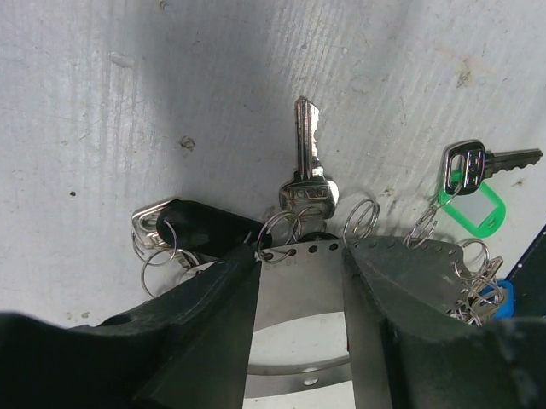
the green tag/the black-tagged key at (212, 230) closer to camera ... The black-tagged key.
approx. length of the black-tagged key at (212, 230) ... 39 millimeters.
